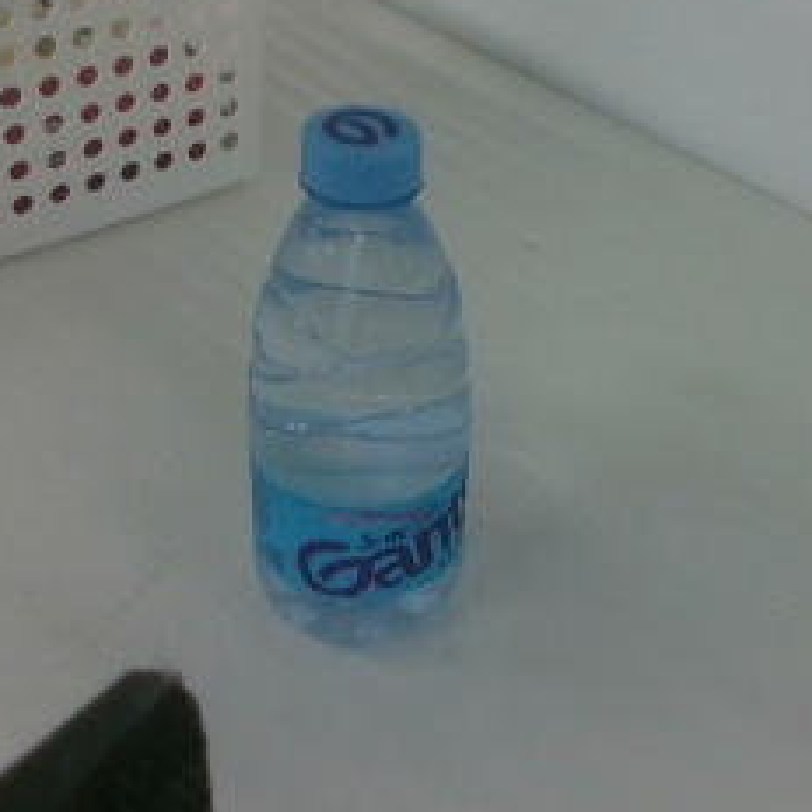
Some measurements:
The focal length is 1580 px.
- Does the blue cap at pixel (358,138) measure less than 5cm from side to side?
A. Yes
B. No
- A
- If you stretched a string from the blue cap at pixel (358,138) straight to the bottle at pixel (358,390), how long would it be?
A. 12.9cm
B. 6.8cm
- B
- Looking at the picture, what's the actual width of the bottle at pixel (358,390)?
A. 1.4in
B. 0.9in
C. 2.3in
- C
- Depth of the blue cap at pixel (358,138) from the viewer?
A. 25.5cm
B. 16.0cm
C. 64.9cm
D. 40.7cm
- D
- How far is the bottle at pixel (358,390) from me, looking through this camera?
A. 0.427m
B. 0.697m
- A
